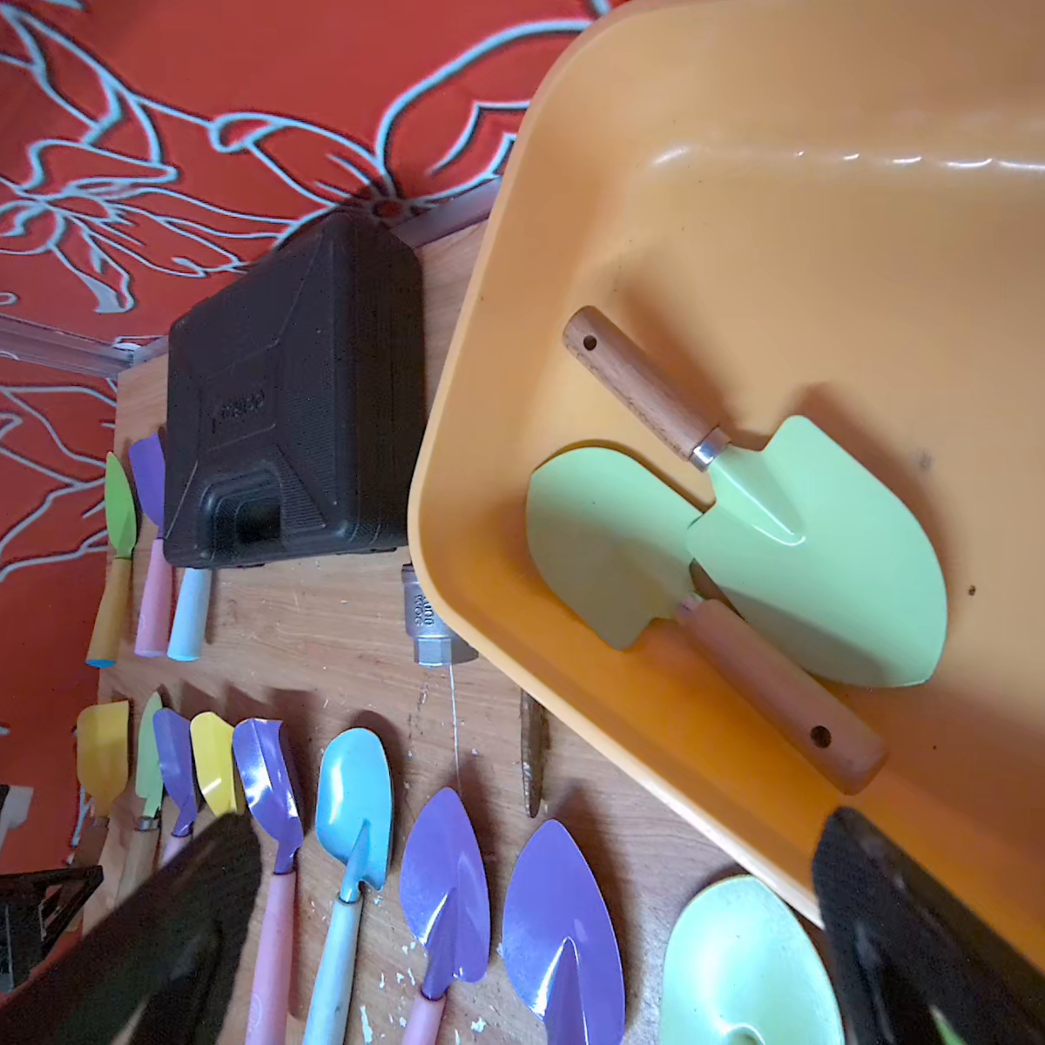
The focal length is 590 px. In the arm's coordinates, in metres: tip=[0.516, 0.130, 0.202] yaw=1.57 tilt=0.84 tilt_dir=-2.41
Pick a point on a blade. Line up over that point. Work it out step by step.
Blade: pixel (611, 520)
Going straight down, the gripper lands at: (784, 705)
Offset right in the picture ≈ -0.082 m
Offset up in the picture ≈ 0.070 m
Picture right, in the arm's axes = (cos(yaw), sin(yaw)) = (cos(1.57), sin(1.57)) = (0.001, 1.000)
Picture up, in the arm's axes = (-sin(yaw), cos(yaw)) = (-1.000, 0.001)
Move = offset right × picture right + offset up × picture up = -0.082 × (0.001, 1.000) + 0.070 × (-1.000, 0.001) = (-0.070, -0.082) m
Target = tip + move = (0.516, 0.130) + (-0.070, -0.082) = (0.446, 0.048) m
Length of the move = √((-0.070)² + (-0.082)²) = 0.108 m
Lined up already (within 0.02 m)? 0.108 ≥ 0.02, so no
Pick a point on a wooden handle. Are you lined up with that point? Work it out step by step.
Wooden handle: pixel (803, 709)
Going straight down, the gripper lands at: (784, 705)
Offset right in the picture ≈ 0.007 m
Offset up in the picture ≈ 0.000 m
Picture right, in the arm's axes = (cos(yaw), sin(yaw)) = (cos(1.57), sin(1.57)) = (0.001, 1.000)
Picture up, in the arm's axes = (-sin(yaw), cos(yaw)) = (-1.000, 0.001)
Move = offset right × picture right + offset up × picture up = 0.007 × (0.001, 1.000) + 0.000 × (-1.000, 0.001) = (0.000, 0.007) m
Target = tip + move = (0.516, 0.130) + (0.000, 0.007) = (0.516, 0.137) m
Length of the move = √(0.000² + 0.007²) = 0.007 m
Lined up (within 0.02 m)? 0.007 < 0.02, so yes
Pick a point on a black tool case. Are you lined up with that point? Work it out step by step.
Black tool case: pixel (292, 441)
Going straight down, the gripper lands at: (784, 705)
Offset right in the picture ≈ -0.268 m
Offset up in the picture ≈ 0.120 m
Picture right, in the arm's axes = (cos(yaw), sin(yaw)) = (cos(1.57), sin(1.57)) = (0.001, 1.000)
Picture up, in the arm's axes = (-sin(yaw), cos(yaw)) = (-1.000, 0.001)
Move = offset right × picture right + offset up × picture up = -0.268 × (0.001, 1.000) + 0.120 × (-1.000, 0.001) = (-0.120, -0.268) m
Target = tip + move = (0.516, 0.130) + (-0.120, -0.268) = (0.396, -0.138) m
Length of the move = √((-0.120)² + (-0.268)²) = 0.294 m
Lined up (within 0.02 m)? 0.294 ≥ 0.02, so no
